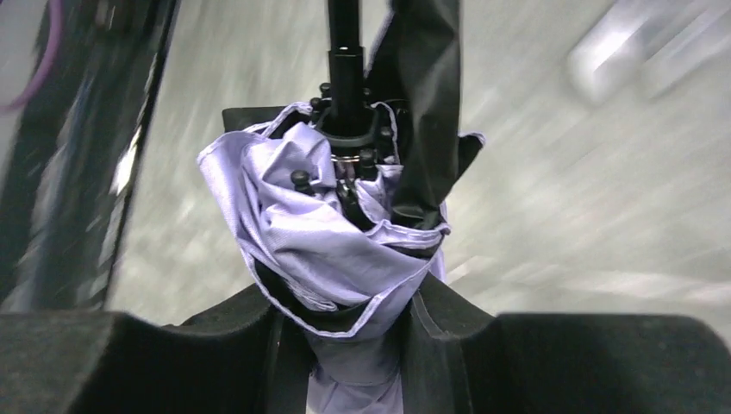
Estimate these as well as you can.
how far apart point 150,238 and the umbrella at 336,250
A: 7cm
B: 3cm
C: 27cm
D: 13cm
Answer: C: 27cm
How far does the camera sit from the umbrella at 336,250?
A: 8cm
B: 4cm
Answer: A: 8cm
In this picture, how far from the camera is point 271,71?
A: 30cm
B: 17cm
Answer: A: 30cm
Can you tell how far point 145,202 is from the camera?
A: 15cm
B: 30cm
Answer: B: 30cm
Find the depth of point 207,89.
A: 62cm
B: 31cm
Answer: B: 31cm
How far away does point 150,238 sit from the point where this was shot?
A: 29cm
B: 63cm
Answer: A: 29cm
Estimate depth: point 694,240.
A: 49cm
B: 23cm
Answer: B: 23cm
